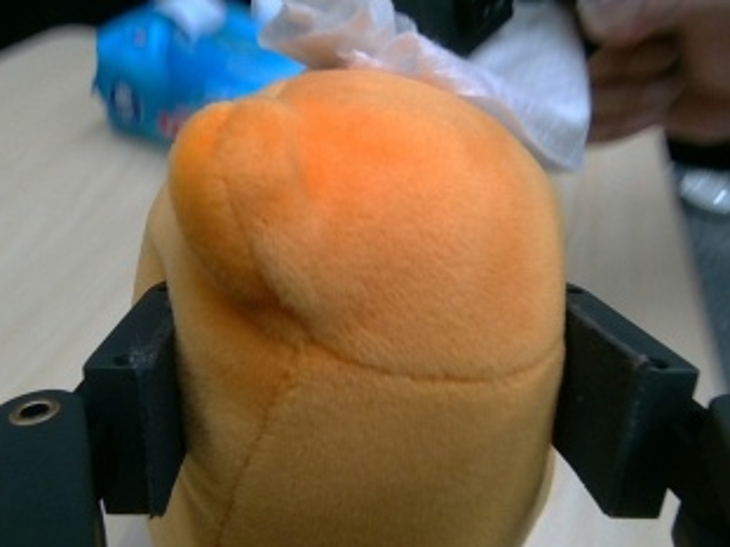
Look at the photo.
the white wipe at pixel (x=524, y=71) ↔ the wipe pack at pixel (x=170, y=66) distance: 25 centimeters.
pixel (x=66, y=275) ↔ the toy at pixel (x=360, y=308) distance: 25 centimeters.
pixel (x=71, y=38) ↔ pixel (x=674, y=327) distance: 60 centimeters.
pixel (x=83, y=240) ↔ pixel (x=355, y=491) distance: 27 centimeters.
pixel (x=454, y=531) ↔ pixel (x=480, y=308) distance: 3 centimeters.
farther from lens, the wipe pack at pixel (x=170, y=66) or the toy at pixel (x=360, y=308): The wipe pack.
